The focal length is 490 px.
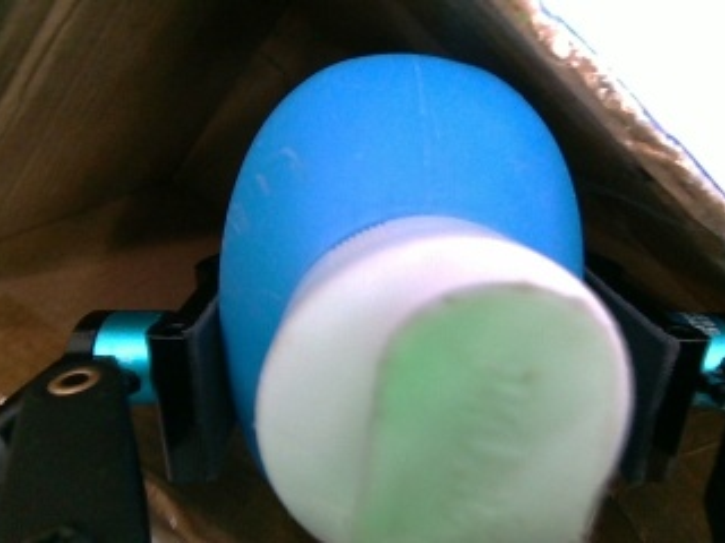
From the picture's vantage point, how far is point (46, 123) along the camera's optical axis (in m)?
0.089

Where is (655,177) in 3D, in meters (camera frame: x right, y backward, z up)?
(0.040, -0.067, 0.013)

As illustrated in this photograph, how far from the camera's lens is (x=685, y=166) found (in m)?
0.064

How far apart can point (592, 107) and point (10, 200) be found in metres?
0.103

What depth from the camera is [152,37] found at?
0.353 ft

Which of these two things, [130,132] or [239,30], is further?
[239,30]

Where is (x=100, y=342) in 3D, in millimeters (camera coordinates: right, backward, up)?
(-40, -75, -11)

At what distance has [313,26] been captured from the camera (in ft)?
0.667

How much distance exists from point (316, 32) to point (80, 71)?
0.136 meters

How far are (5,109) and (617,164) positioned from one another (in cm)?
9.5

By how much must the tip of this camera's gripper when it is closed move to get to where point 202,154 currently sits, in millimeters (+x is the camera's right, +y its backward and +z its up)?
(-78, -98, 52)

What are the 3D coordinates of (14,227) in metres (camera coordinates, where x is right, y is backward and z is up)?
(-0.074, -0.103, 0.009)

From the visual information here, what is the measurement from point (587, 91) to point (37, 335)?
0.103 metres

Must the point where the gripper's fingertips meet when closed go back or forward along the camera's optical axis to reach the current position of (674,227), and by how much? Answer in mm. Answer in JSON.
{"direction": "back", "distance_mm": 31}

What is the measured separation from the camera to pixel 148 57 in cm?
11.2

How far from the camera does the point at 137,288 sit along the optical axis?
0.426 ft

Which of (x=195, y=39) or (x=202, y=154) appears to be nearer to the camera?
(x=195, y=39)

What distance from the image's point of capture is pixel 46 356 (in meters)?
0.088

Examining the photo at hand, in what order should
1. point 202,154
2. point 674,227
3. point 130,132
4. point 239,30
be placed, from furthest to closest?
1. point 202,154
2. point 239,30
3. point 130,132
4. point 674,227

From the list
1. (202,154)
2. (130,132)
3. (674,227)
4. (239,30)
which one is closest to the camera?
(674,227)

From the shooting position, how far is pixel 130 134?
13.1 centimetres

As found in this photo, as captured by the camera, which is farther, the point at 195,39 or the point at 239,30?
the point at 239,30

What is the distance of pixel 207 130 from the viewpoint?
206 mm

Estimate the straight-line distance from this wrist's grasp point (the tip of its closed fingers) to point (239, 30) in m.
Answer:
0.116
